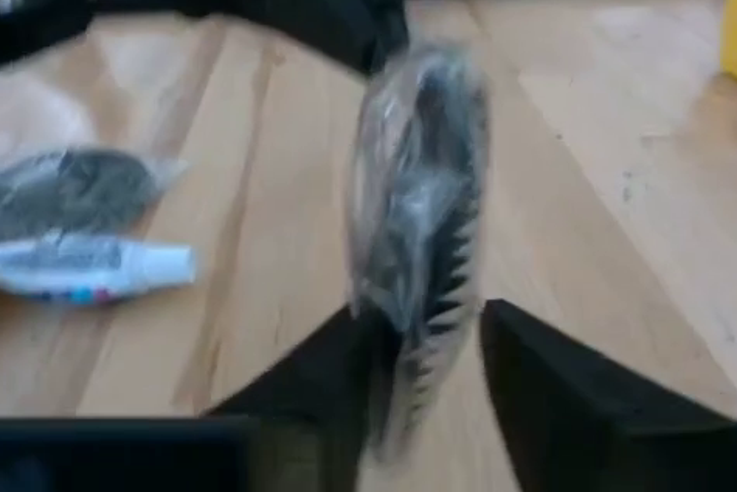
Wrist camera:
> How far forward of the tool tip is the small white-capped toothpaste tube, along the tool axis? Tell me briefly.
0.090 metres in the pointing direction.
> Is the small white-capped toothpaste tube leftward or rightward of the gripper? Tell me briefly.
Left!
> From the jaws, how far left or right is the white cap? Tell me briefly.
Maybe 0.097 metres left.
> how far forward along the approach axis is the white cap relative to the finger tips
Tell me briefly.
About 0.096 metres along the axis.
